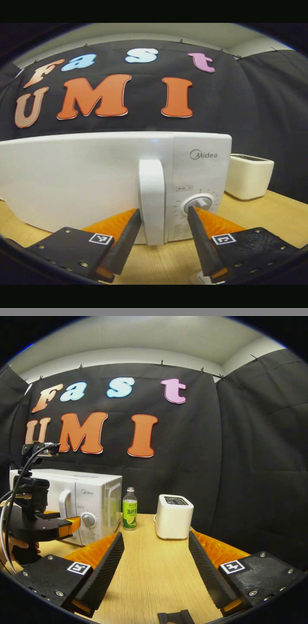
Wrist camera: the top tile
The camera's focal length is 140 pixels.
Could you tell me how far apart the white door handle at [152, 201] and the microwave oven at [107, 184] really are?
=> 5.1 cm
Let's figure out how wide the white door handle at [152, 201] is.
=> I'd say 2.3 cm.
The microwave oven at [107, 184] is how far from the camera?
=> Estimated at 13.0 cm.
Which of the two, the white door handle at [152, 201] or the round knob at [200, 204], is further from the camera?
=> The round knob is the more distant one.
